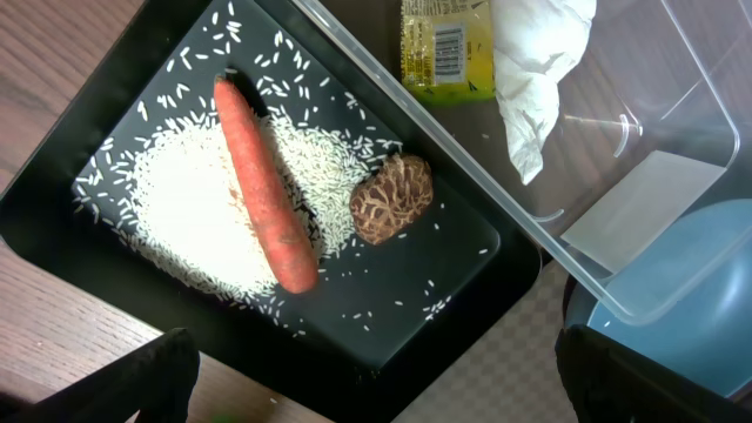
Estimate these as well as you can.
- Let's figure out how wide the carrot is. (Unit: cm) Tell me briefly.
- 2.3 centimeters
